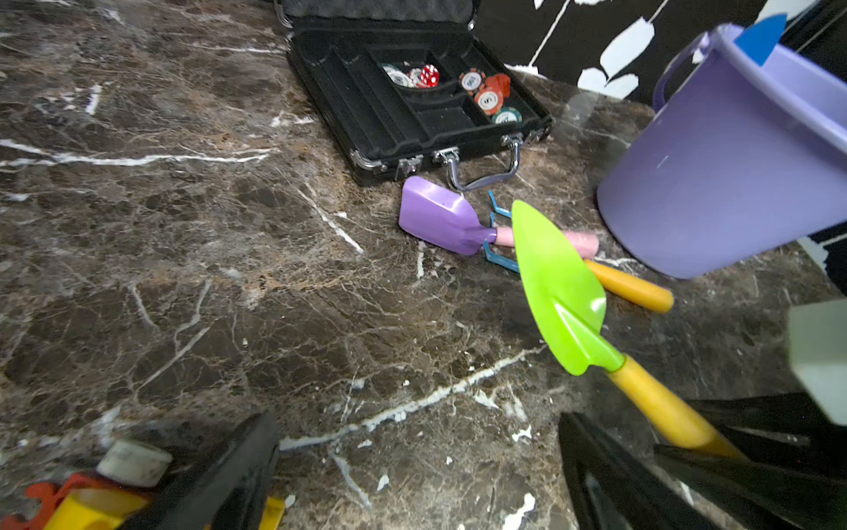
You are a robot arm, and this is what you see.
Operator: From which side should air be blown at the green blade to move it away from the photo's middle, right or left?
A. right
B. left
Robot: B.
Operator: For someone facing the lens head-on, which arm, left or right, could reach the green blade without crossing their body?
A. left
B. right
Robot: A.
